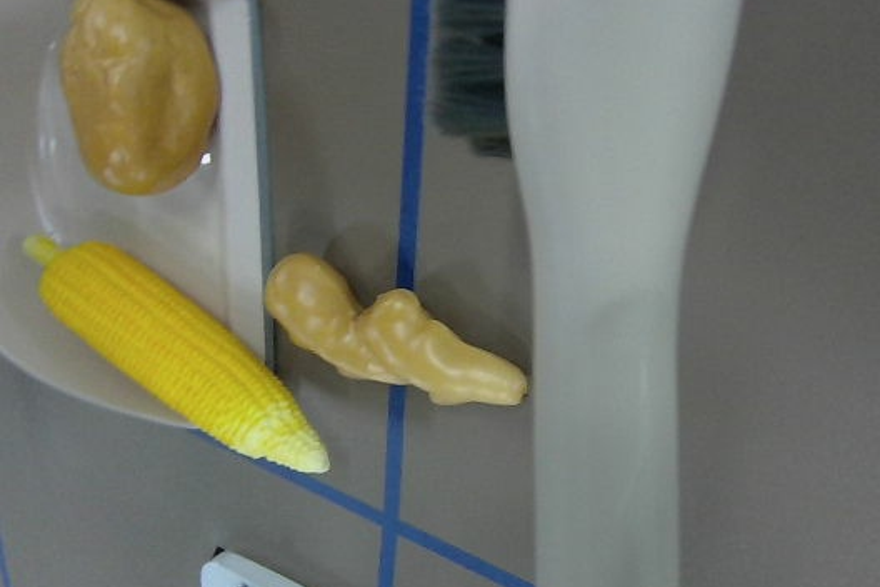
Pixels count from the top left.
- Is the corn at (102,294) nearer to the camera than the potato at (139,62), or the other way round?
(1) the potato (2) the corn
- 1
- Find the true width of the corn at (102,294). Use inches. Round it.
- 2 inches
